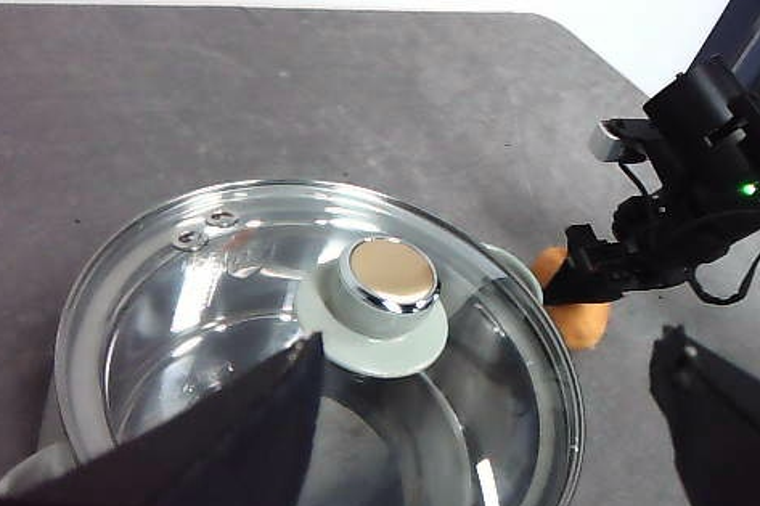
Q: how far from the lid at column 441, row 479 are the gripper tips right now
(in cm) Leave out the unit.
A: 32.3
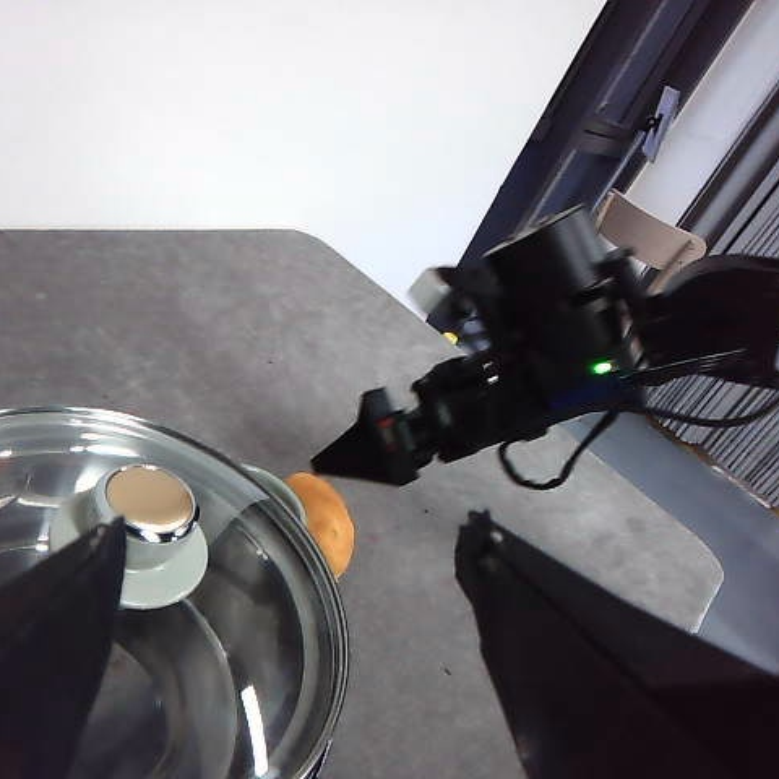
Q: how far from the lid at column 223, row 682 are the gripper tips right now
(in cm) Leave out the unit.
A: 33.0
